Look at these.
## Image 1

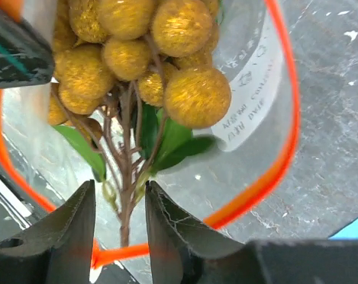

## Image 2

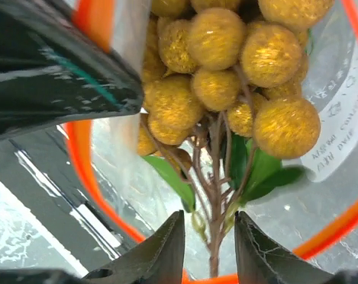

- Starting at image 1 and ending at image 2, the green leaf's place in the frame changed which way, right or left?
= right
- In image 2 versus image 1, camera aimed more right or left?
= left
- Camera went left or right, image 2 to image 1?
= right
